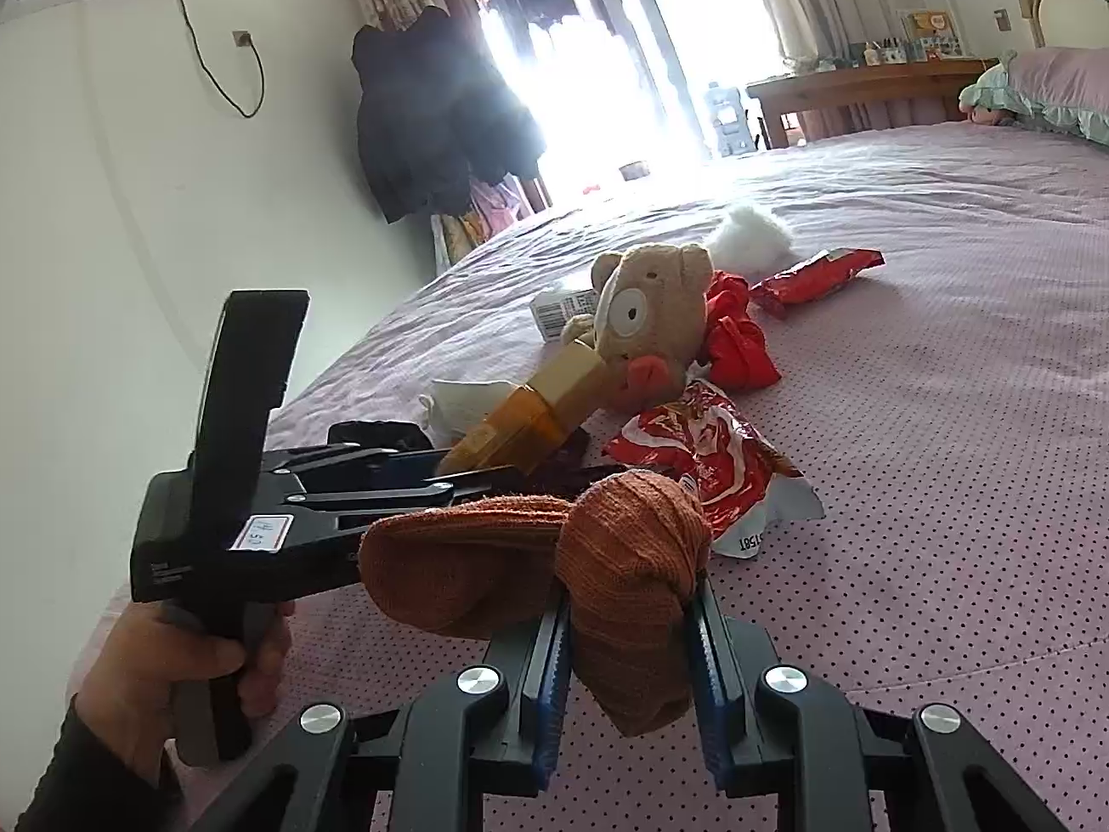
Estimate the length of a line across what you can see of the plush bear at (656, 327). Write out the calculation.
True size ≈ 6.1 cm
Opposite edges: (598, 302), (700, 346)
Size in pixels = sqrt((700 - 598)^2 + (346 - 302)^2) = 111 px
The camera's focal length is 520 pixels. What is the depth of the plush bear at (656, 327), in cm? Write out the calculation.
Distance = focal length * true size / size in pixels = 520 * 6.1 / 111 = 28.6 cm
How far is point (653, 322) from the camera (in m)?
0.263
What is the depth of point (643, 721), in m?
0.107
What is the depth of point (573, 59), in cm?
224.3
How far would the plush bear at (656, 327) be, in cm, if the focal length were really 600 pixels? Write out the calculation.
Distance = focal length * true size / size in pixels = 600 * 6.1 / 111 = 33.0 cm
